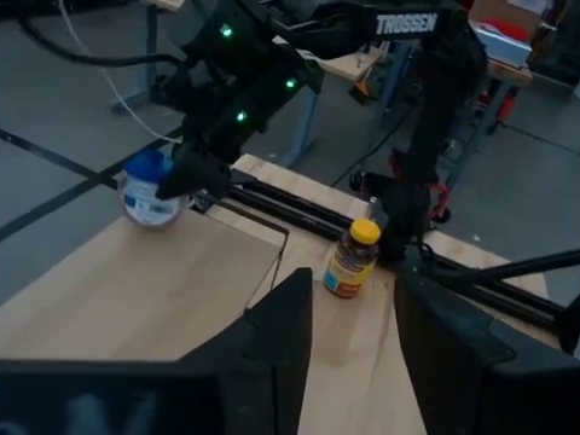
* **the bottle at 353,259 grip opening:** 0.067m
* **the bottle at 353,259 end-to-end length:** 0.142m
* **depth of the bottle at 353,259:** 0.634m
